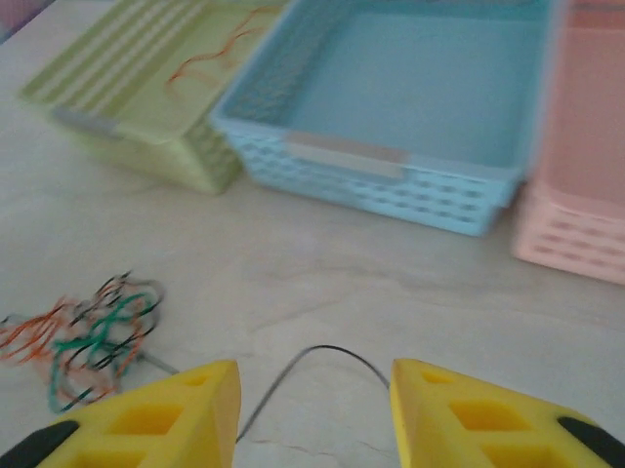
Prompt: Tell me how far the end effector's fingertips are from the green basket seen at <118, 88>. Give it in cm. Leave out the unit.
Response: 44.8

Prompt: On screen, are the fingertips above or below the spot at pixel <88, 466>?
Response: above

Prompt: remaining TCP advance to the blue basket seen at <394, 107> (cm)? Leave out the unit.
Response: 30.6

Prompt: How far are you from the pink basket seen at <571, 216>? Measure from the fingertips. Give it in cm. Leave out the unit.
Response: 17.9

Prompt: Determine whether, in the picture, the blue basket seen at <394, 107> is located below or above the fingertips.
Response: above

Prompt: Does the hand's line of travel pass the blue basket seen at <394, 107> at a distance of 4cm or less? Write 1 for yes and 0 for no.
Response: 0

